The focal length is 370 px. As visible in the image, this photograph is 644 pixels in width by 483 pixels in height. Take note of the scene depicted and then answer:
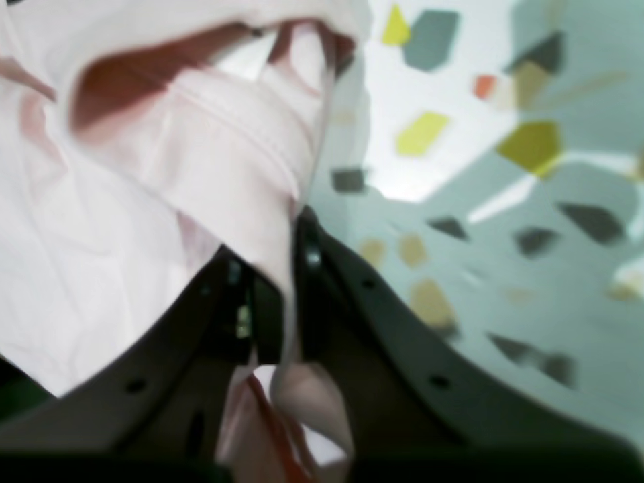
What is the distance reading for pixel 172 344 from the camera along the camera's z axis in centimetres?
6.4

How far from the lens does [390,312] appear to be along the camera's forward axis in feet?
0.245

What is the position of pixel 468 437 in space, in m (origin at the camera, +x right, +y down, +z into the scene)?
(0.019, 0.025, 0.049)

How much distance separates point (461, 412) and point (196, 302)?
0.052 metres

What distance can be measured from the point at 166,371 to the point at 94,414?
0.012 meters

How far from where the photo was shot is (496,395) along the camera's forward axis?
0.057 meters

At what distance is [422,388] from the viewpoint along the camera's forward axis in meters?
0.057

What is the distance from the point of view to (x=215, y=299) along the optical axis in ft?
0.253

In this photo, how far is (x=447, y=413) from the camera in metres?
0.053

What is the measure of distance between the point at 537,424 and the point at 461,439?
0.011m

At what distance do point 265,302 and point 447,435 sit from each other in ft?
0.172

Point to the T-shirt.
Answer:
[54,188]

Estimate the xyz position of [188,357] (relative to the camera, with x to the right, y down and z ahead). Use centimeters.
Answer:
(-2.3, 2.0, 6.1)

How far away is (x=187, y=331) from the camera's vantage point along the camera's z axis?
0.220 ft

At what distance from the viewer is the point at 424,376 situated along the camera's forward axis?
0.196 feet
